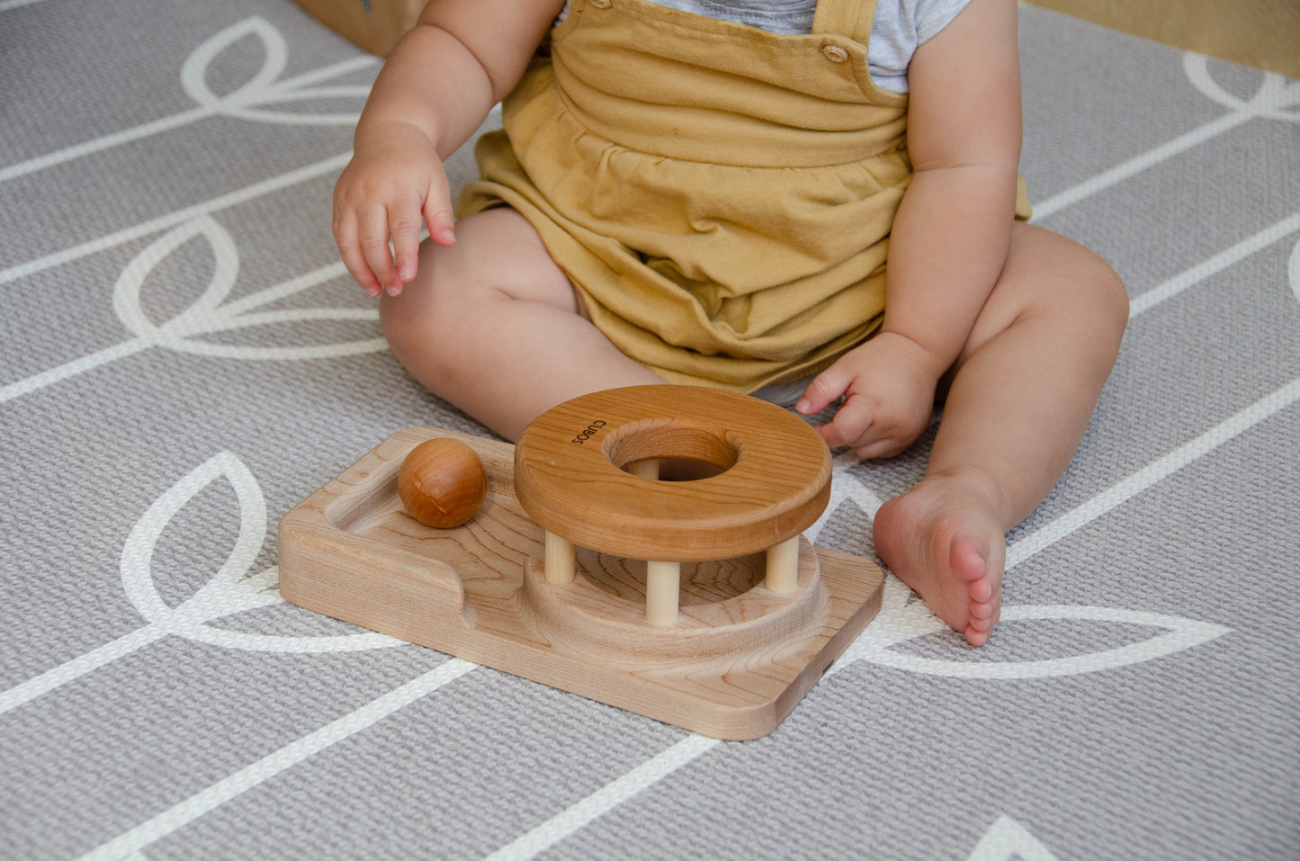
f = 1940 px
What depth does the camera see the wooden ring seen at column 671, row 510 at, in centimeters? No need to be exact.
85 cm

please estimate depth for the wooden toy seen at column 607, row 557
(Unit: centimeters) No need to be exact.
95 cm

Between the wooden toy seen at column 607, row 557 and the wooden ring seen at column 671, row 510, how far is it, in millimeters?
102 mm

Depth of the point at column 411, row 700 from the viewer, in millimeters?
898 mm

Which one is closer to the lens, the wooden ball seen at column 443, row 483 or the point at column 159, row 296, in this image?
the wooden ball seen at column 443, row 483

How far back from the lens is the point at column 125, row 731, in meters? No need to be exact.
0.88 m

